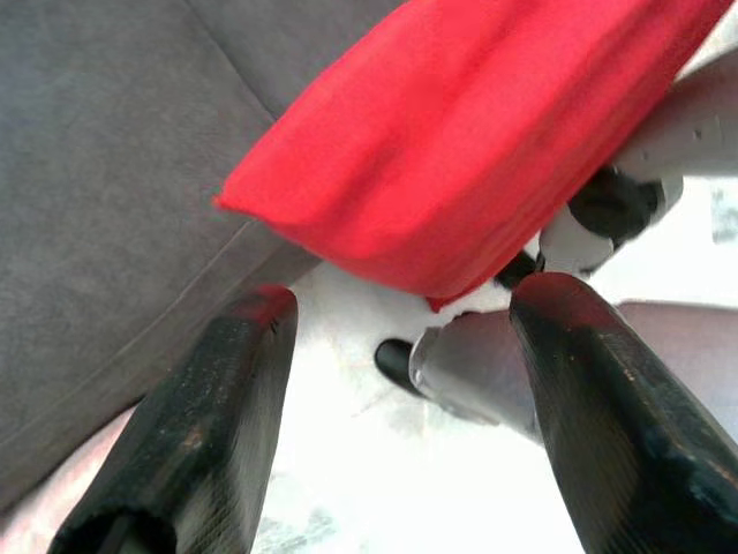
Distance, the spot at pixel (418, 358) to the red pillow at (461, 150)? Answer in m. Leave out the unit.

0.277

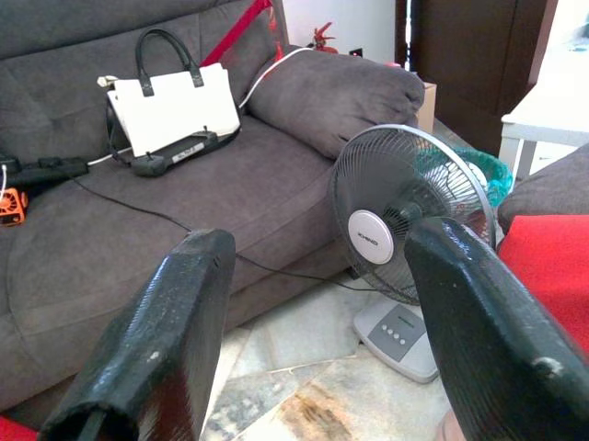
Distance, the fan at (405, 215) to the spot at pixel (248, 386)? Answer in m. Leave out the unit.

0.548

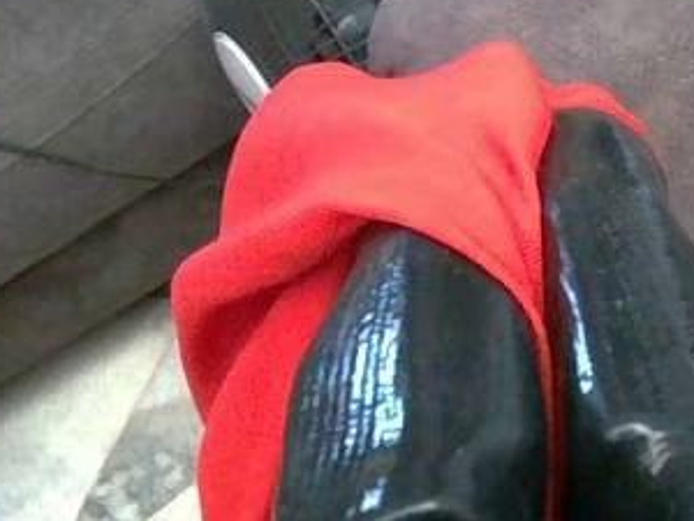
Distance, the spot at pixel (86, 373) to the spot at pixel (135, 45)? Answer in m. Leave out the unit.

0.463

